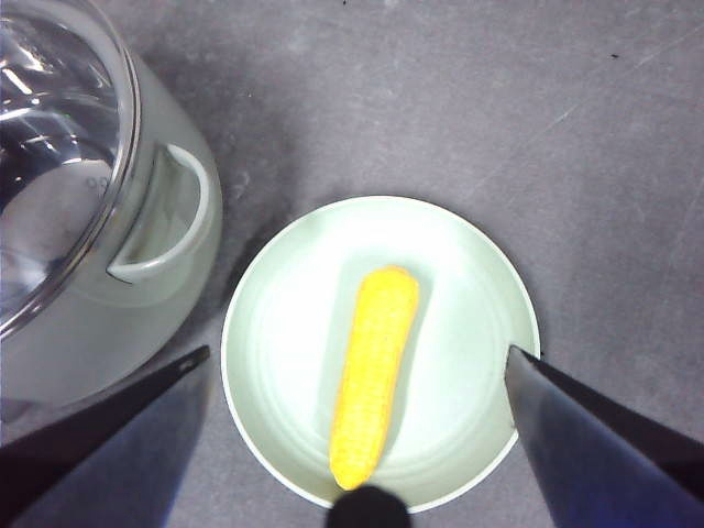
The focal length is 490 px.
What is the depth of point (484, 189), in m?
0.369
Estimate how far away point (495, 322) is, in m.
0.331
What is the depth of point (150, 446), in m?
0.097
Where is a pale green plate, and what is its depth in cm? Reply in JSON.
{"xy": [292, 307], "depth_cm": 34.9}
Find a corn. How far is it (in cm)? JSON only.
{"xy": [387, 296], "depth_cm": 30.9}
